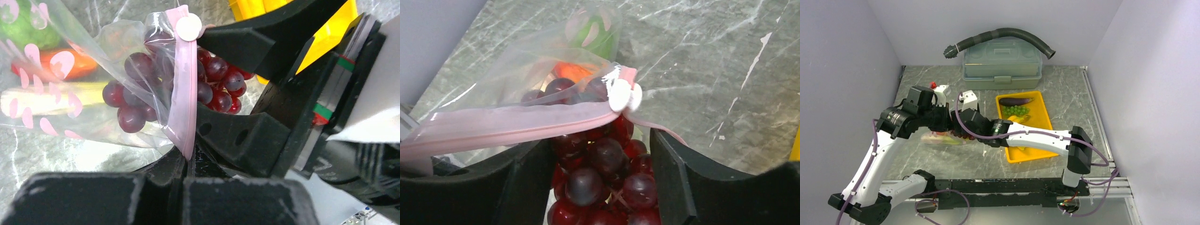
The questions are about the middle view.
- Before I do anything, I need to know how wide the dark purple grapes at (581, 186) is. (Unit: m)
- Approximately 0.021 m.
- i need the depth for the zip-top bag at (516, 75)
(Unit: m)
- The camera is 0.422 m from the zip-top bag at (516, 75).
